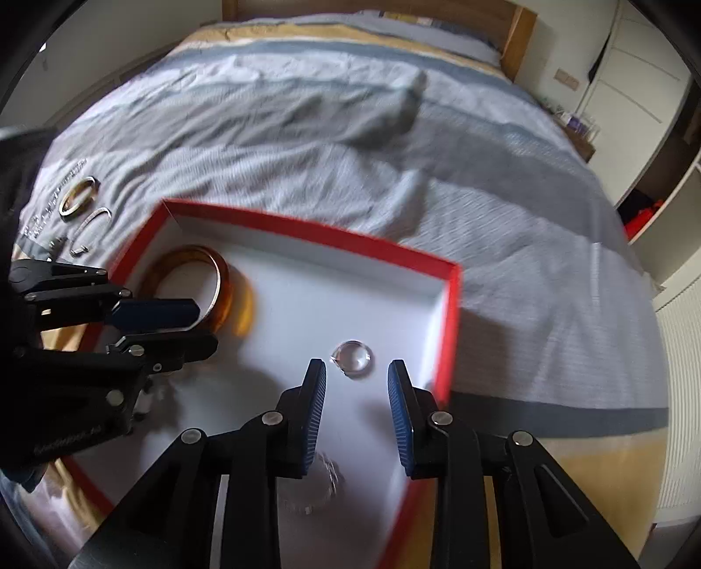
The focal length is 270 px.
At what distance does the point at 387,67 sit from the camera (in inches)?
17.47

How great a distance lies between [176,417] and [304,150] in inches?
9.04

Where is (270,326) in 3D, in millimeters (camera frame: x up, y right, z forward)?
(-17, -50, 153)

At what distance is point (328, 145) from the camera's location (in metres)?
0.217

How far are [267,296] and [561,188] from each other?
36.1 centimetres

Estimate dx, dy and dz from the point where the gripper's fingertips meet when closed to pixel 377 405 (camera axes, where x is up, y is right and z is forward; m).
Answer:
(-0.021, 0.010, 0.008)

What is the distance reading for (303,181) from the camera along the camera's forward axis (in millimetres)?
201

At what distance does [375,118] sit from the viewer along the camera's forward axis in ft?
0.871

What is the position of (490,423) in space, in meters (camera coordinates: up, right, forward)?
(-0.072, 0.077, 0.130)

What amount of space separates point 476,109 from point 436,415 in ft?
1.655

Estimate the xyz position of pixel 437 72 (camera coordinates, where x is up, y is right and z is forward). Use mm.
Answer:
(583, 208, 492)

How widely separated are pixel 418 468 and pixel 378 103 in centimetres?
39.4

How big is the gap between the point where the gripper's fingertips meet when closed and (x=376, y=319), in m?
0.040

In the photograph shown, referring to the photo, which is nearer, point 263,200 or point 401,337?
point 401,337

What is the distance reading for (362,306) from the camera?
16.2cm

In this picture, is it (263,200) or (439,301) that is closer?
(439,301)

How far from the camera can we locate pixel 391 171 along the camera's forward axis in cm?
21.8

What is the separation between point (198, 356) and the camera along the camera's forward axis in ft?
0.408

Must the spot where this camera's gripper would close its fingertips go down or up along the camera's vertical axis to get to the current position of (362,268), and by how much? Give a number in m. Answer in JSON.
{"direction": "up", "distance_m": 0.054}

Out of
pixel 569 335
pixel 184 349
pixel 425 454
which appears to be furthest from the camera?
pixel 569 335

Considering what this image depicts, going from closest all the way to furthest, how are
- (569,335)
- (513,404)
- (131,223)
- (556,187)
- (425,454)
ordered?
1. (425,454)
2. (513,404)
3. (569,335)
4. (131,223)
5. (556,187)

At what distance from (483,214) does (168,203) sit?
24.8cm

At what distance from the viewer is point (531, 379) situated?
141mm

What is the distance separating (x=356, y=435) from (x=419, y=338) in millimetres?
66

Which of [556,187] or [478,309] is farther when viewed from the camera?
[556,187]

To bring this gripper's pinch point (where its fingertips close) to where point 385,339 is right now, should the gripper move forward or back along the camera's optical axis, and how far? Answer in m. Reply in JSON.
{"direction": "forward", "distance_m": 0.025}

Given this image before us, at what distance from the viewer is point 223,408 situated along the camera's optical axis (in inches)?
5.10
